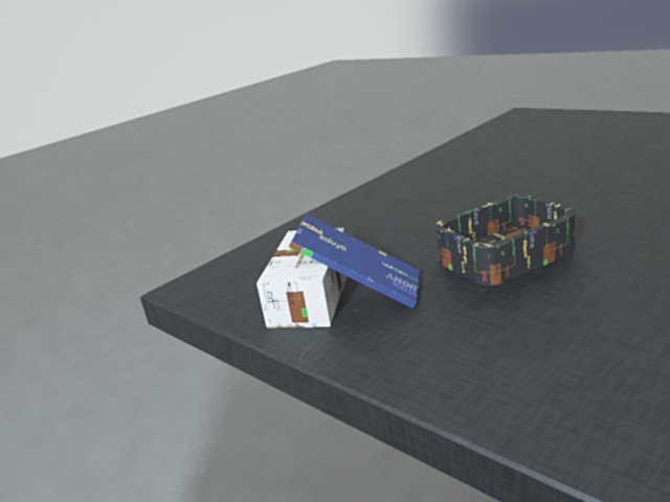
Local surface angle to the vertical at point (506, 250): 0 degrees
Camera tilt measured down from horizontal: 24 degrees
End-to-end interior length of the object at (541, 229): 8.3 centimeters
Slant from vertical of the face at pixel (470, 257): 0 degrees
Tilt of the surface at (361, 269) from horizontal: 32 degrees
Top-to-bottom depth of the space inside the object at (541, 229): 2.5 centimeters
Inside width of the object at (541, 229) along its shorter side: 5.7 centimeters
